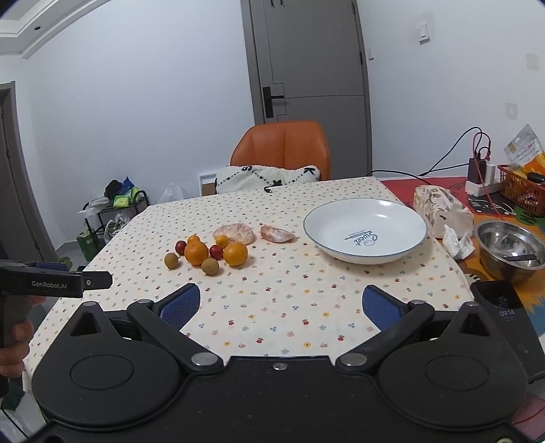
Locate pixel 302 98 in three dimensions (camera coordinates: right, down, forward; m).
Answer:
(0.163, -0.926, 1.695)

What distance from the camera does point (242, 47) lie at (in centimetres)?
151.3

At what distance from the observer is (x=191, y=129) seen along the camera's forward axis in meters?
1.762

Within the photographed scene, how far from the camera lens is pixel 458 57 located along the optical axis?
65.5cm

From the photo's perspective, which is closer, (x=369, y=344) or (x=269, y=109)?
(x=369, y=344)

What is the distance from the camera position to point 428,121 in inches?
40.49

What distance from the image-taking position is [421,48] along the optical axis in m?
0.878

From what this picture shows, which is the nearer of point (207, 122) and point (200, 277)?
point (200, 277)

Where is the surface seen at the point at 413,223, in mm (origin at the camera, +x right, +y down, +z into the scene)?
(226, -3, 394)

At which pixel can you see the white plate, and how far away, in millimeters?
[365,231], 438 millimeters

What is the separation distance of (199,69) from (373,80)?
1275 millimetres

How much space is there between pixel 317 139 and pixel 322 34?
1143 mm

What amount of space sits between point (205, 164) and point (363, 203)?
164.7 cm

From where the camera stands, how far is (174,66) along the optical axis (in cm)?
153.1

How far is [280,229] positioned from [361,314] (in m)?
0.233

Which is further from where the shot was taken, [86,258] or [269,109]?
[86,258]

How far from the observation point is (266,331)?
27.3cm

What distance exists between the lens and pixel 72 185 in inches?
72.74
